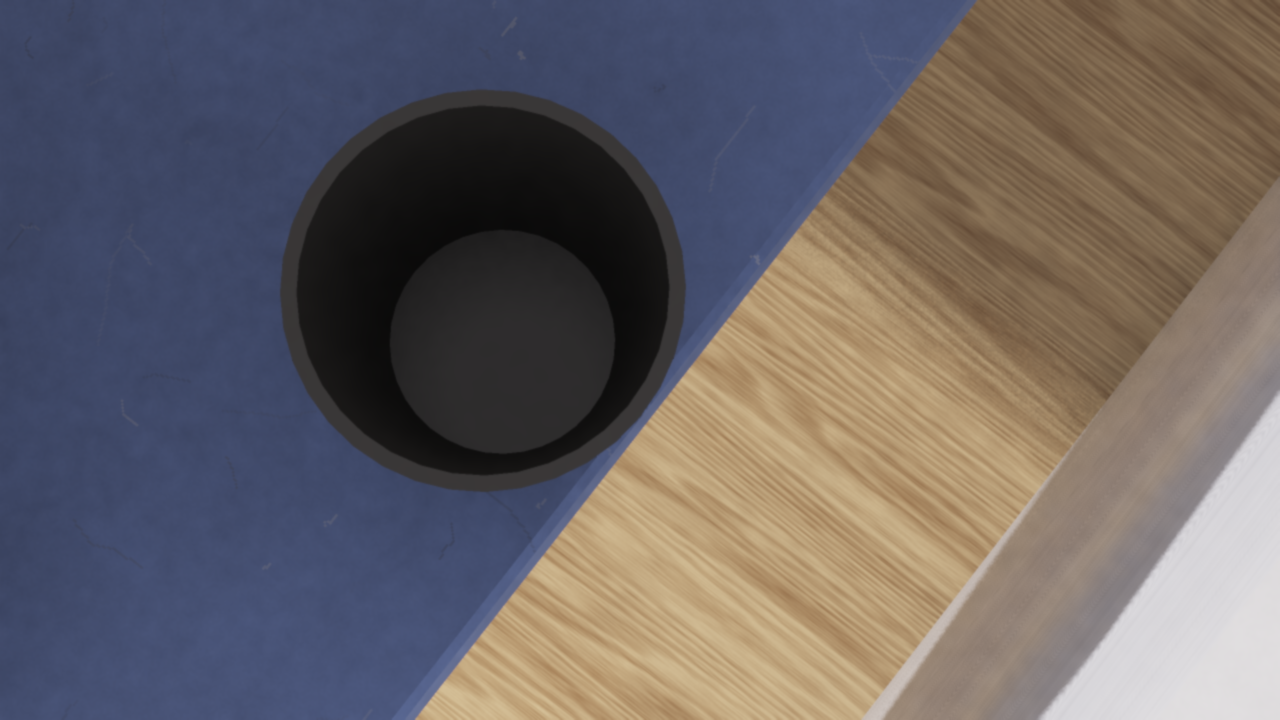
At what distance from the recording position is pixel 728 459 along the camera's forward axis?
1.376 metres

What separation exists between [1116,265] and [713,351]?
151 millimetres

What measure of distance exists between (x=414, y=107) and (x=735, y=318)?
69.4 centimetres

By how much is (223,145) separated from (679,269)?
0.132m

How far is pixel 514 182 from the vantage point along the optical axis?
73.9cm

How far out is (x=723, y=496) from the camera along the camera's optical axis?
137.4 cm

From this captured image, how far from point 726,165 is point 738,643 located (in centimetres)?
60.8

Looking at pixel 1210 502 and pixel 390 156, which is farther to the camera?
pixel 390 156

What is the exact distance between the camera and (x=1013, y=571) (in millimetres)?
1080

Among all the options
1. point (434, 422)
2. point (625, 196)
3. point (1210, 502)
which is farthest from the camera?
point (434, 422)

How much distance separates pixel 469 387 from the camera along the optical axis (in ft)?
2.521

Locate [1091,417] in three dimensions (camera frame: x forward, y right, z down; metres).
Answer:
(1.376, 0.165, 0.021)

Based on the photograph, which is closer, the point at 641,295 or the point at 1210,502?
the point at 1210,502

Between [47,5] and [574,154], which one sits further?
[47,5]

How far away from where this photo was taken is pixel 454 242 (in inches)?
30.38

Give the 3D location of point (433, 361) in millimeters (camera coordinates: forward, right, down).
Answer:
(769, -42, 0)

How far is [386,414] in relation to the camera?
0.732 metres

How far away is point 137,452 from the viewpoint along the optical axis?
77.1 centimetres

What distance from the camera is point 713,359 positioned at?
1.380 m

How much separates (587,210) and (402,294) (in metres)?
0.055

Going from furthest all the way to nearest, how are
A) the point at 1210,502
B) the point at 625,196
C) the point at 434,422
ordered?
1. the point at 434,422
2. the point at 625,196
3. the point at 1210,502

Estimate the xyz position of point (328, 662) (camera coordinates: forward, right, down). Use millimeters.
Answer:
(766, -63, 61)

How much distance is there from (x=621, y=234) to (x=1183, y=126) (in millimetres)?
696
